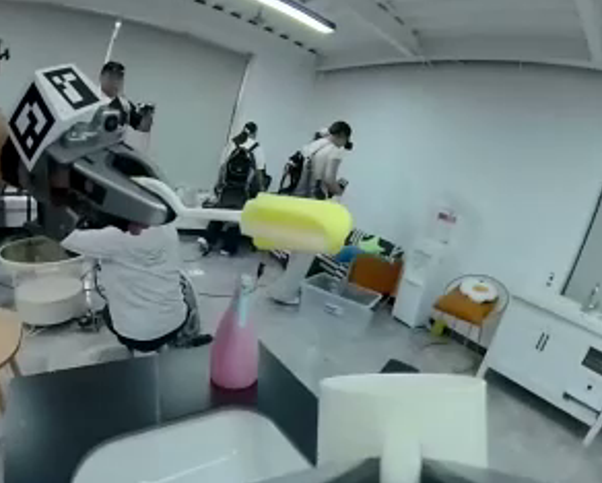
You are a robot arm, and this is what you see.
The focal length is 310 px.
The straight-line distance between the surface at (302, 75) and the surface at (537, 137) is 3.45 m.
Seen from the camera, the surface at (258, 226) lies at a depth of 0.26 m.
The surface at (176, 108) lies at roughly 4.19 m from the camera.
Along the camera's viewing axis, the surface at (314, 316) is 2.60 m out.
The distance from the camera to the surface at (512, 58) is 2.21 m.
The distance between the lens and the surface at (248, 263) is 3.87 m.
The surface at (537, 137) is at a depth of 2.19 m.
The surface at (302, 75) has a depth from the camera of 4.60 m.
